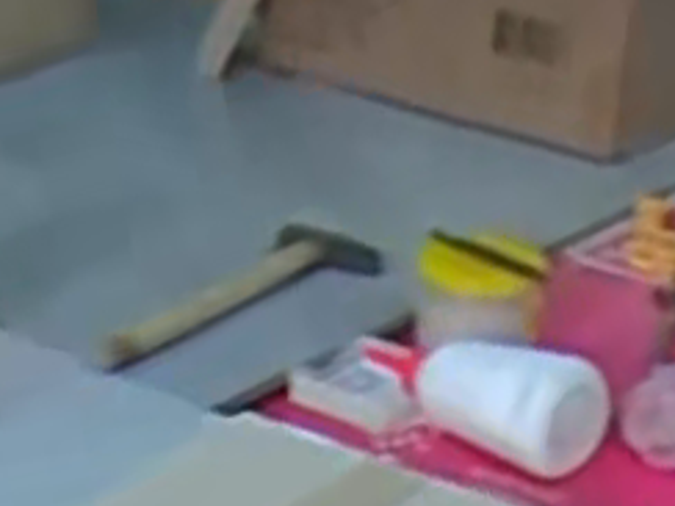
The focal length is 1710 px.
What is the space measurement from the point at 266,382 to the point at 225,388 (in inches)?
1.24

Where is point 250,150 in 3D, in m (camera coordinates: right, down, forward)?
(-0.070, -0.082, 1.367)

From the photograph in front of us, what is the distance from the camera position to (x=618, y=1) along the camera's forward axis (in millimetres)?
1403

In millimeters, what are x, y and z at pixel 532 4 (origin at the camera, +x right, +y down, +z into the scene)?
(156, -200, 1389)

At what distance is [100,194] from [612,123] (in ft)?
1.439

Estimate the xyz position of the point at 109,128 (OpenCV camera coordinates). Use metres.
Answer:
(-0.186, -0.102, 1.389)

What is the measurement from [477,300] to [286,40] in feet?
2.001

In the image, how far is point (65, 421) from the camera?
0.905 metres

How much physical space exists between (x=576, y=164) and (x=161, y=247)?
41.5 centimetres

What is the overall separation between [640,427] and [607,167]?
1.671 feet

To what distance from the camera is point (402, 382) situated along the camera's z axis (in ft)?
3.243

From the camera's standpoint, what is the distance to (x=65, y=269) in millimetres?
1036

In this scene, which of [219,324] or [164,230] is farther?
[164,230]

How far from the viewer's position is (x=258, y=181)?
127.2 cm

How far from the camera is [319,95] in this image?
5.058ft

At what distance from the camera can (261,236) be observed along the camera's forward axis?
3.809 ft

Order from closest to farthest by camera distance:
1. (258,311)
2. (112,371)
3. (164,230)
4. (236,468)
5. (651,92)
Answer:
(236,468) < (112,371) < (258,311) < (164,230) < (651,92)

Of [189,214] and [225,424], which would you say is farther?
[189,214]

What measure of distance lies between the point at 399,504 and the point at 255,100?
0.755m

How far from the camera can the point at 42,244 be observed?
105.4cm

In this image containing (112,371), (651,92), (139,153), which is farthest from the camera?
(651,92)

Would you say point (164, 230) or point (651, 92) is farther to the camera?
point (651, 92)

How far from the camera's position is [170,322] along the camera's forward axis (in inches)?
39.37
